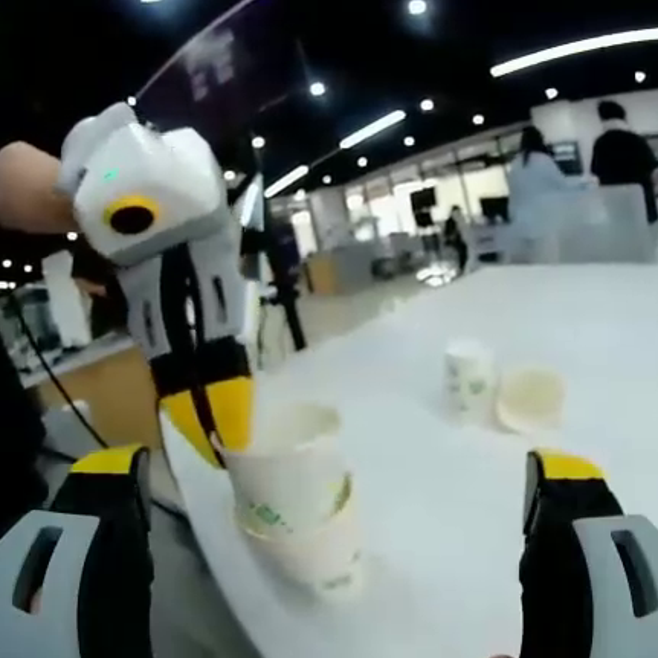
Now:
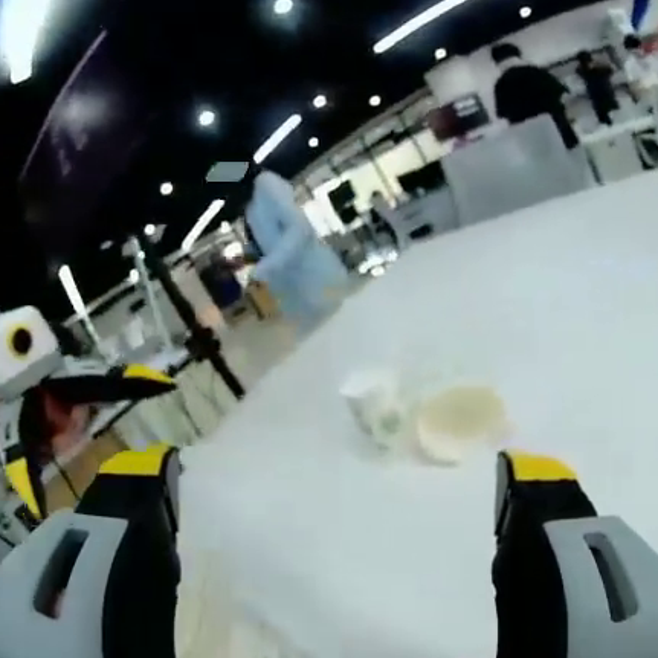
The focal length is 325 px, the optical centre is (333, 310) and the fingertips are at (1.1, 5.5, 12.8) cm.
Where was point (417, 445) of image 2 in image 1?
[494, 411]
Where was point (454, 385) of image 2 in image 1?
[535, 369]
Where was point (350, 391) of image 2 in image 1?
[452, 351]
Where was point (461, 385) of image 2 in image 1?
[542, 370]
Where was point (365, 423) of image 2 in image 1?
[455, 381]
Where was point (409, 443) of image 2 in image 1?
[487, 408]
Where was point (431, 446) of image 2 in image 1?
[504, 416]
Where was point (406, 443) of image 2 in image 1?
[485, 408]
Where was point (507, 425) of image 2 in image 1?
[560, 419]
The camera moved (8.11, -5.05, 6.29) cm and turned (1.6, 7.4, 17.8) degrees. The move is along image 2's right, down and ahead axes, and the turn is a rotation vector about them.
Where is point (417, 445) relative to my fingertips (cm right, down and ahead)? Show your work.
In image 1: (494, 411)
Lens distortion: large, but it has little effect on this depth
With the camera's turn undone = (494, 411) rotated by (-1.6, -7.4, -17.8) degrees = (469, 370)
Disparity in y = 370 - 445 = -75 px
Pixels from centre = 370 - 310 = 60 px
Depth = (focal length · move down - pixels from centre · move ahead) / disparity = (325 · (-5.05) - 60 · 6.29) / (-75) = (-1641.25 - 377.4) / (-75) = -2018.65 / (-75) = 26.9 cm
Right of the camera ≈ 7.6 cm
Down from the camera ≈ 12.2 cm
From the fingertips = (right, down, depth) - fingertips = (7.6, 12.2, 26.9) - (1.1, 5.5, 12.8) = (6.5, 6.7, 14.1) cm
Between the fingers? no
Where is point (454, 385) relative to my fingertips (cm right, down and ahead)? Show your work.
In image 1: (535, 369)
Lens distortion: too large to triangulate
Depth ≈ 23.2 cm
Right of the camera ≈ 9.2 cm
Down from the camera ≈ 5.8 cm
From the fingertips = (right, down, depth) - fingertips = (9.2, 5.8, 23.2) - (1.1, 5.5, 12.8) = (8.1, 0.3, 10.4) cm
Between the fingers? no
